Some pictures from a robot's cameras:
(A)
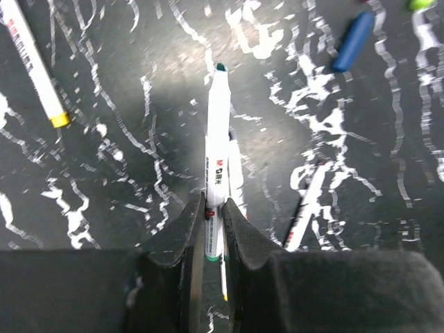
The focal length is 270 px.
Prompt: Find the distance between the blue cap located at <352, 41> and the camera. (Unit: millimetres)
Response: 200 mm

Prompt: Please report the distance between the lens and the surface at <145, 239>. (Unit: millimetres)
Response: 226 mm

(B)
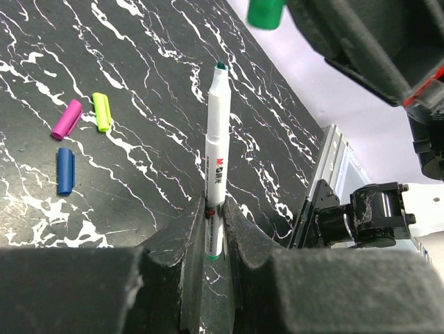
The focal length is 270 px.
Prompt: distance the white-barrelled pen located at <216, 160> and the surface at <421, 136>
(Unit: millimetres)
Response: 210 mm

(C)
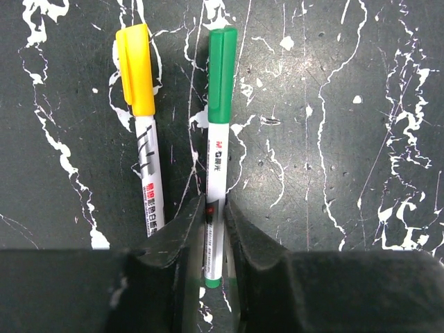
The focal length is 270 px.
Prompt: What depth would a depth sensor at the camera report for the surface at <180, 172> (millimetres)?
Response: 150 mm

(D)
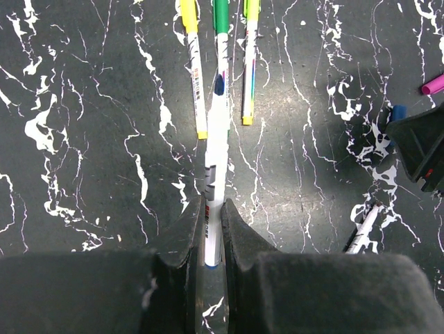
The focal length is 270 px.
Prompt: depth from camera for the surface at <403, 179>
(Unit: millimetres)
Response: 296 mm

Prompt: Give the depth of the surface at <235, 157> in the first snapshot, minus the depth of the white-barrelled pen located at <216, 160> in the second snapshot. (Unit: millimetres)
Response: 99 mm

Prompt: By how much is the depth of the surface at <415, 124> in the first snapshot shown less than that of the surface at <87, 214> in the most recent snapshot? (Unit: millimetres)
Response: 45 mm

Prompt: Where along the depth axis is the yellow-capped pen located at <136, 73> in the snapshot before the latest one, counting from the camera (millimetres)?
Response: 125 mm

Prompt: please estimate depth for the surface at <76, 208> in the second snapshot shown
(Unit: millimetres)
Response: 248 mm

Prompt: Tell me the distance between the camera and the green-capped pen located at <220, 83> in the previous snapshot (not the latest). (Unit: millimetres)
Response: 117 mm

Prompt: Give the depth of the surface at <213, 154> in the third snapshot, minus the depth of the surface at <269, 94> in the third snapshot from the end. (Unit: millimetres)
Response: -393 mm

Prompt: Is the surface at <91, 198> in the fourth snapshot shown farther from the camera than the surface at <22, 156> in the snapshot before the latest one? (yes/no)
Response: Yes

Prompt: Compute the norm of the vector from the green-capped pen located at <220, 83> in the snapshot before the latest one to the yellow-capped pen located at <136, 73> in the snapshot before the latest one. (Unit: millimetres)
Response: 40 mm

